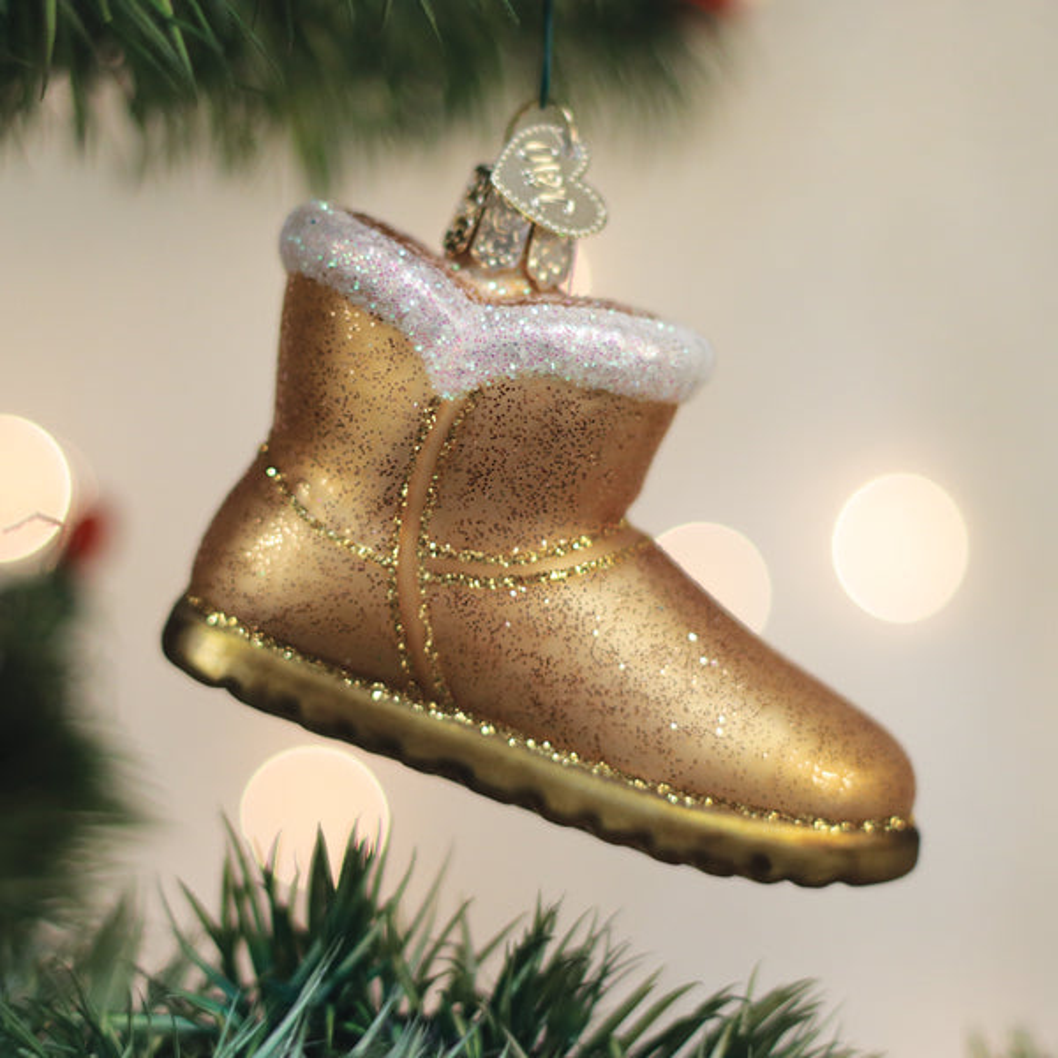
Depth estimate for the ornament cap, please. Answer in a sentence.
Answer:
I'd say 16.5 centimetres.
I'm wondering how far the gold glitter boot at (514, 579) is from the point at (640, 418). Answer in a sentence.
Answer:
It comes to 2.2 centimetres.
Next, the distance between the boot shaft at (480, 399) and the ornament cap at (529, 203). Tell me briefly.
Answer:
Somewhere around 2.1 centimetres.
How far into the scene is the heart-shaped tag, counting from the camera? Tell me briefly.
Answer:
Somewhere near 16.7 centimetres.
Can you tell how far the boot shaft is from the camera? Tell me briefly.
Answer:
Depth: 16.5 centimetres.
